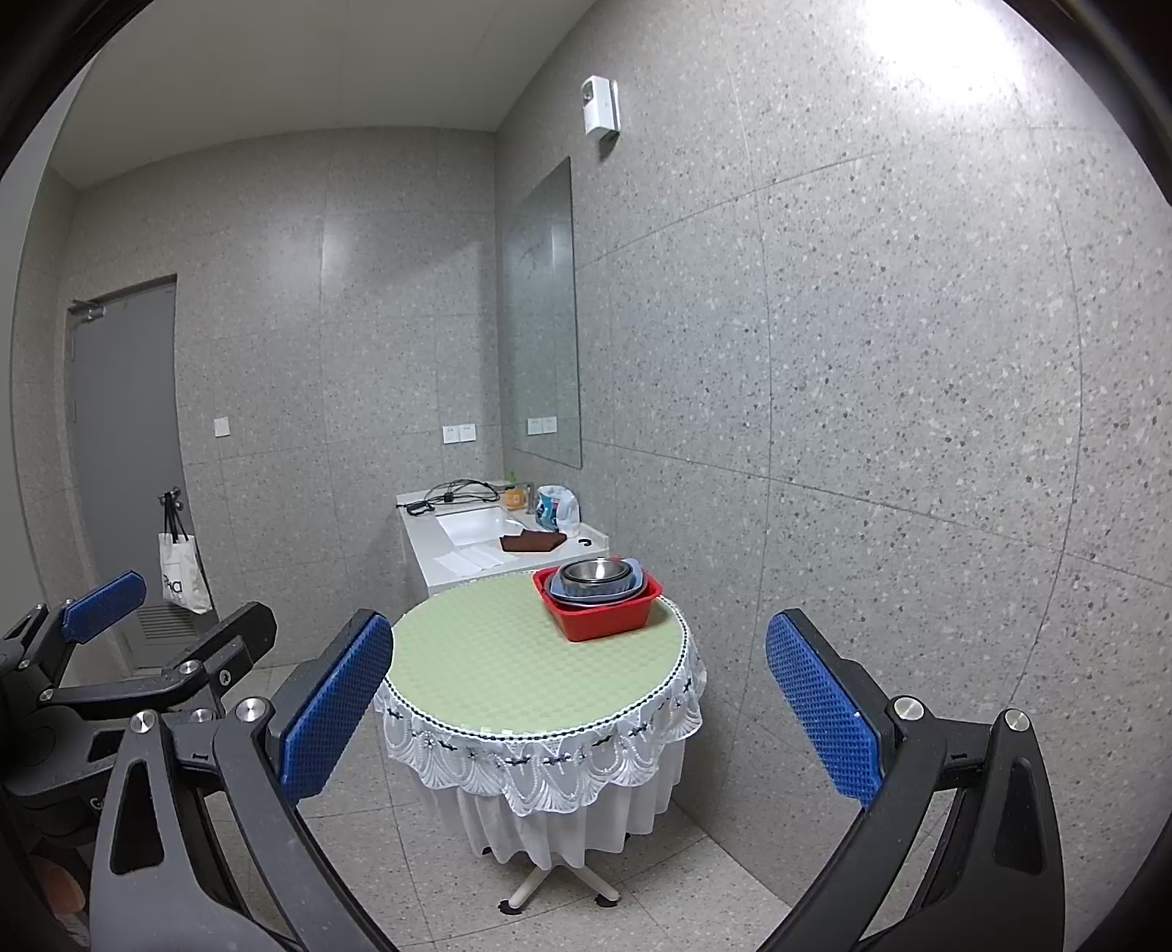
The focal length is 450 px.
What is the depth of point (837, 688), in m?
0.081
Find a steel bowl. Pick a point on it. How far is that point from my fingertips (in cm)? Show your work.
Where the fingertips would meet: pixel (579, 609), depth: about 12.9 cm
Steel bowl: pixel (587, 576), depth: about 88.5 cm
Forward = object depth - fingertip depth = 88.5 - 12.9 = 75.6 cm
Right of the fingertips: about 2.3 cm
Down from the fingertips: about 14.5 cm
Distance = sqrt(forward^2 + right^2 + down^2) = sqrt(75.6^2 + 2.3^2 + 14.5^2) = 77.0 cm
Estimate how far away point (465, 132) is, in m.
1.948
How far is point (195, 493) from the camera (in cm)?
170.4
